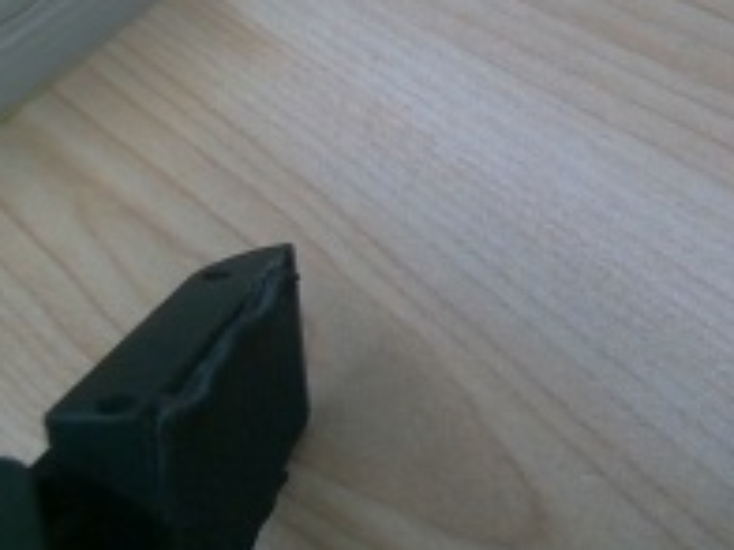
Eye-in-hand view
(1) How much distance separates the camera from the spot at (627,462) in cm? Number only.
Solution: 9.8
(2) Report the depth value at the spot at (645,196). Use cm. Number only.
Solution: 11.4
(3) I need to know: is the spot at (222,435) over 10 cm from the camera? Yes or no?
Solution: No.
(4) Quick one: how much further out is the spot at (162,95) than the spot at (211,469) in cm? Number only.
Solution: 6.7
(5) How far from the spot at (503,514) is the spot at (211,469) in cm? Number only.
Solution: 4.2
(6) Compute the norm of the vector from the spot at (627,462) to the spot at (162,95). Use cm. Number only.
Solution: 9.2
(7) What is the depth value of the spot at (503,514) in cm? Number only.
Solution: 9.8
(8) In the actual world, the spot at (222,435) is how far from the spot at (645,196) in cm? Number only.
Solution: 7.1
